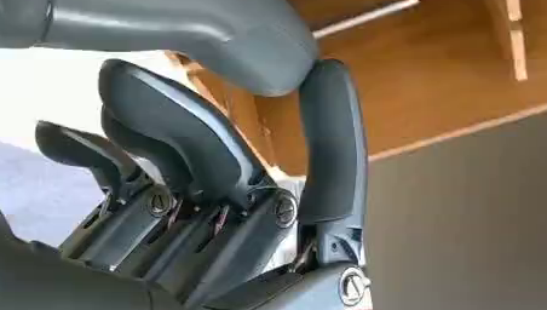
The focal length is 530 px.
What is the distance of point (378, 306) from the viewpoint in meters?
0.301

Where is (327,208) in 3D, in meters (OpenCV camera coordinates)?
(0.014, 0.014, 0.133)

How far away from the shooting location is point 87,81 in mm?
388

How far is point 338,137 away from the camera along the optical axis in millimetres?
135

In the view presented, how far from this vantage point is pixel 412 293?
0.295 m

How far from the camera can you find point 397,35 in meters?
0.207

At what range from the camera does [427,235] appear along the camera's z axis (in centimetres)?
30.7

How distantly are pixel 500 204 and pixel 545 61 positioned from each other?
5.27 inches

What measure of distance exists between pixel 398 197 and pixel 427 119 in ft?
0.475

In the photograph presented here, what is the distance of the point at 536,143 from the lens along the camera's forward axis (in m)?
0.300

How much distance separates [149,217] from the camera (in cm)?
15.9

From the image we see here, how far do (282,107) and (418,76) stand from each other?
2.18 inches

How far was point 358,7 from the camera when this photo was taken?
0.156 m

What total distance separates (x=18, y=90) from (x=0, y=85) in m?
0.013

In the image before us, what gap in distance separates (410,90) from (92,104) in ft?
0.963

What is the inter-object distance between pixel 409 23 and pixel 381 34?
0.038ft

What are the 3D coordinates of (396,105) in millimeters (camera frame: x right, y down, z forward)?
(47, -19, 197)

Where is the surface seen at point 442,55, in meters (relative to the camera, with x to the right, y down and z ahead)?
(0.064, -0.038, 0.196)
